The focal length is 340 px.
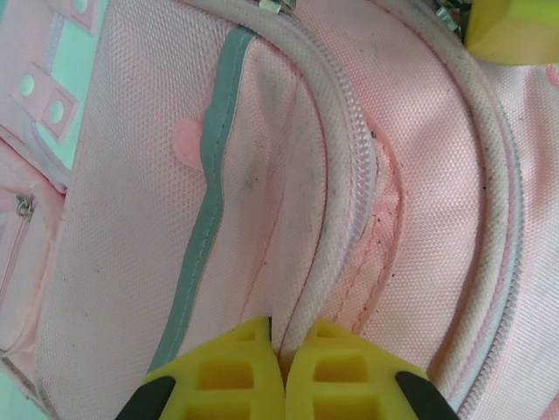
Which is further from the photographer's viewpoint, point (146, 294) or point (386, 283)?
point (146, 294)

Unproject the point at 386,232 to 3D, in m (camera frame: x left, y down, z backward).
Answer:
(-0.026, 0.006, -0.083)

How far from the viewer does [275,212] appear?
0.092 meters

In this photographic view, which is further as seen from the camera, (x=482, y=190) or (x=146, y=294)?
(x=146, y=294)

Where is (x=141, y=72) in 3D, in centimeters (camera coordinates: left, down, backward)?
(4.2, -4.2, -10.4)

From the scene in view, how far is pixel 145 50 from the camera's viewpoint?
102mm

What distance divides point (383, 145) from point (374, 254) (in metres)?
0.026

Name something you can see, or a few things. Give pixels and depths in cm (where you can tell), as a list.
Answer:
- zipper band (336, 175)
- flat grey strip (205, 211): 10.4 cm

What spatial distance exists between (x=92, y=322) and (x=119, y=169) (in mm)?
63

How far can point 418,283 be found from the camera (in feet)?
0.277

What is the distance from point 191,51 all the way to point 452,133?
0.073m

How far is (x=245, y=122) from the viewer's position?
0.303 ft

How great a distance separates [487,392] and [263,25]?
108mm

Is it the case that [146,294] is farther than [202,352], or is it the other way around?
[146,294]

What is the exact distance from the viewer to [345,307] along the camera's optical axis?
0.085 m

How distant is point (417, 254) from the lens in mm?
84

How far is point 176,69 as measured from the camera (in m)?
0.100

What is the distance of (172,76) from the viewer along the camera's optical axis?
0.101 metres
